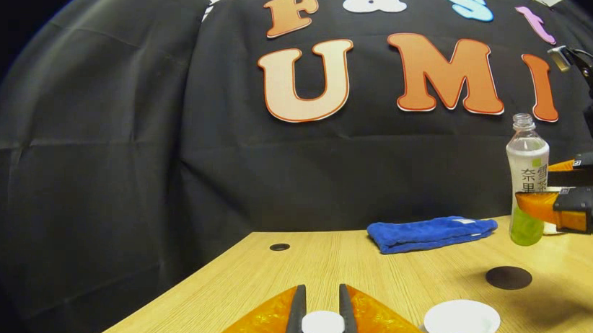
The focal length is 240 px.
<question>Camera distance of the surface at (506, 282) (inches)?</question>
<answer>9.1</answer>
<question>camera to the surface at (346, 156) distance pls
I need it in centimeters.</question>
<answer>68.3</answer>
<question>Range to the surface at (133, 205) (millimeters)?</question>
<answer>519</answer>
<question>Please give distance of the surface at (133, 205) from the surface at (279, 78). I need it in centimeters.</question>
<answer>62.7</answer>
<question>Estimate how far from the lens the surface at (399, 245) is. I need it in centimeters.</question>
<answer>50.7</answer>
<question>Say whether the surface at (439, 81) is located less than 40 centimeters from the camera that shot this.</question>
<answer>no</answer>
